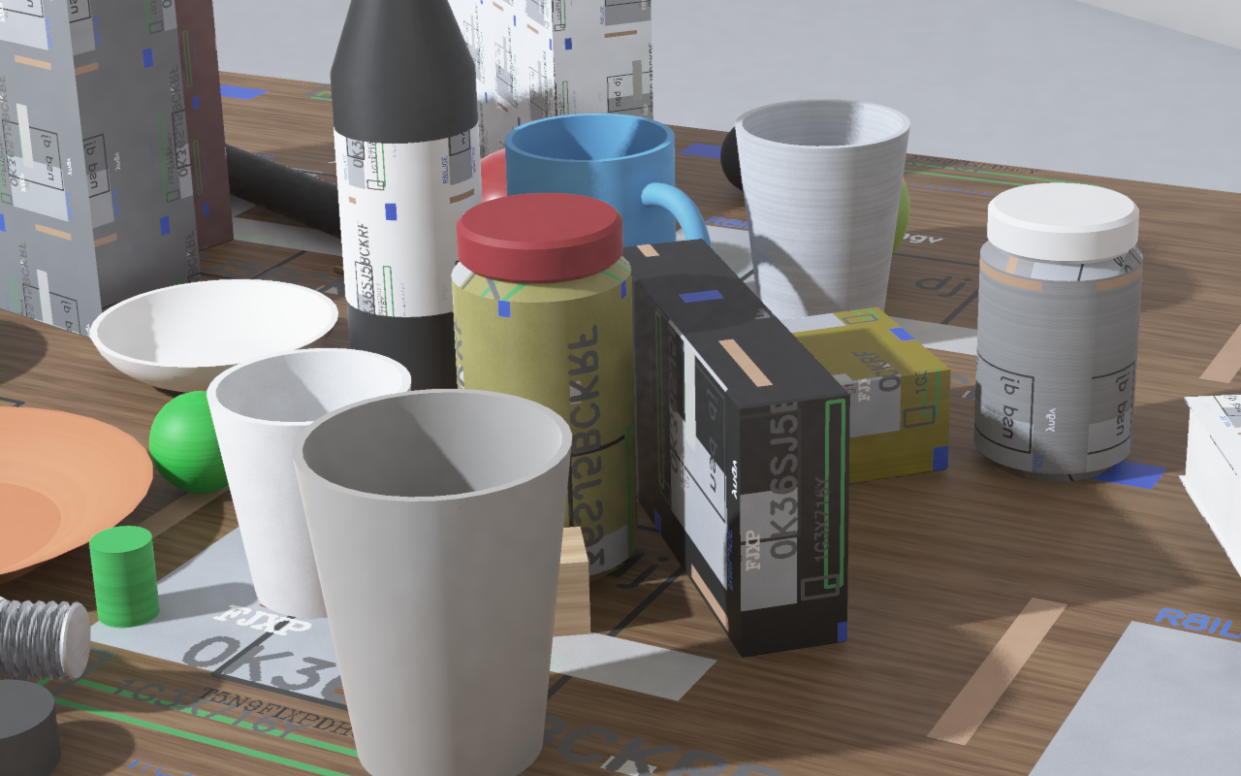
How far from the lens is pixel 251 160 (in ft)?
4.186

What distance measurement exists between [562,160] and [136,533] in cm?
26.9

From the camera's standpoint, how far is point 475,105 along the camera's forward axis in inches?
39.49

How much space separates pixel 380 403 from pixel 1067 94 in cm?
353.9

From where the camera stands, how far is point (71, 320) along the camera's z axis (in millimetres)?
1113

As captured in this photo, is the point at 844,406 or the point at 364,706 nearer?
the point at 364,706

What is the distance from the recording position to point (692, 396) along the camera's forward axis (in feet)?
2.739

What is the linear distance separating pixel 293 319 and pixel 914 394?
12.03 inches

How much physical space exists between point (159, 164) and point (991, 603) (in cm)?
46.0

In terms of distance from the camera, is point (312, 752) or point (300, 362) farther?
point (300, 362)

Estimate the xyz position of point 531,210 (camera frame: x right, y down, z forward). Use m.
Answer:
(-0.031, -0.062, 0.846)

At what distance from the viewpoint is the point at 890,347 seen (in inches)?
37.65

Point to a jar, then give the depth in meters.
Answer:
(1058,331), 0.910 meters

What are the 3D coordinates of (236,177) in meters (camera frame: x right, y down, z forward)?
(-0.202, -0.111, 1.277)

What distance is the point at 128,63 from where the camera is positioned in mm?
1076

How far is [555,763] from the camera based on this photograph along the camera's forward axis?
0.756 meters

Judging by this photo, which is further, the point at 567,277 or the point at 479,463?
the point at 567,277

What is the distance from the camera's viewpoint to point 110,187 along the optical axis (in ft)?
3.555
